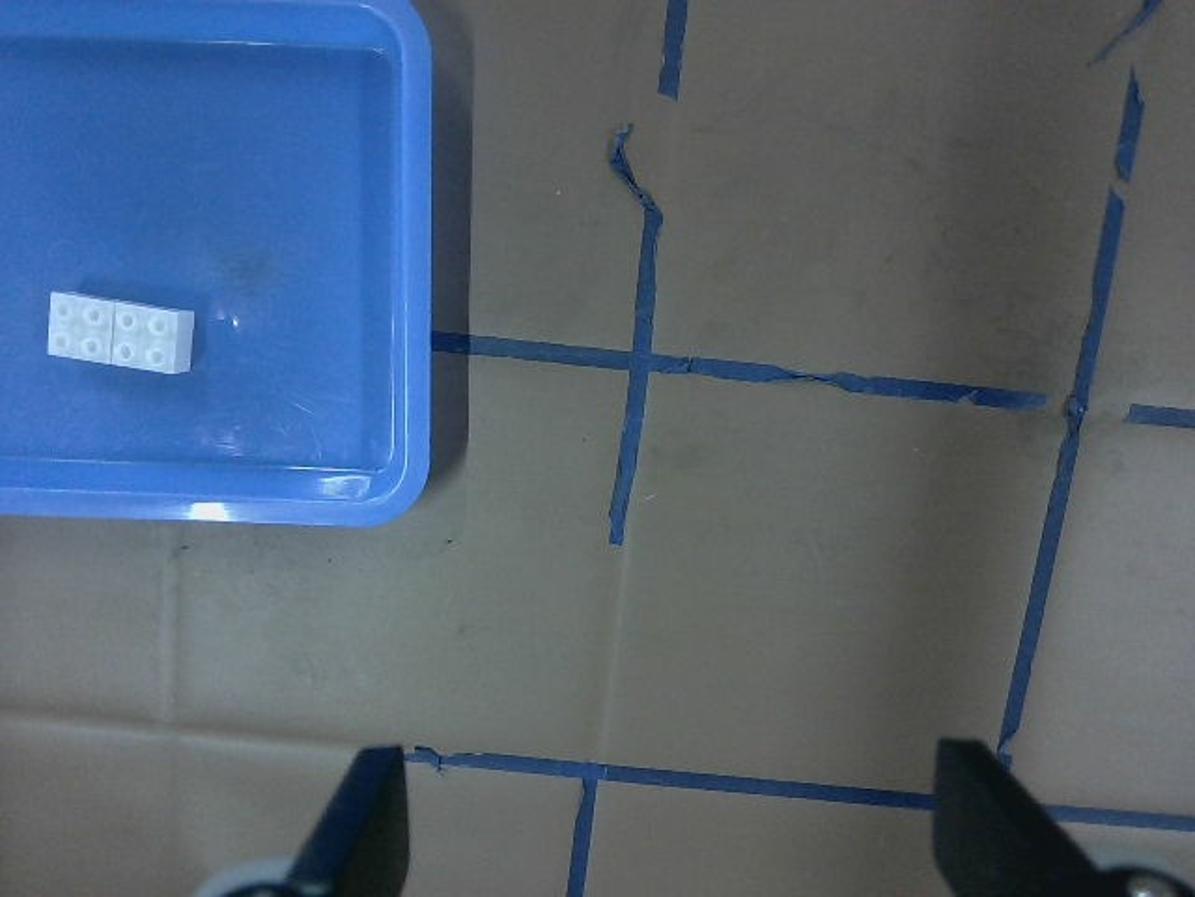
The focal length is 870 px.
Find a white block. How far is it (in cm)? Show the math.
Location: (81, 318)
Endpoints: (78, 358), (82, 295)
Size in the image = √((82 − 78)² + (358 − 295)²) = 63 px
Real size ≈ 3.2 cm
Distance = focal length × real size / size in the image = 870 × 3.2 / 63 = 44.2 cm
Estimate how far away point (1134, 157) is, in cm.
44.6
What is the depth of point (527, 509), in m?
0.479
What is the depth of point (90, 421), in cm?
47.0
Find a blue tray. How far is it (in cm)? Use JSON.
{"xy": [217, 159], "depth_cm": 44.4}
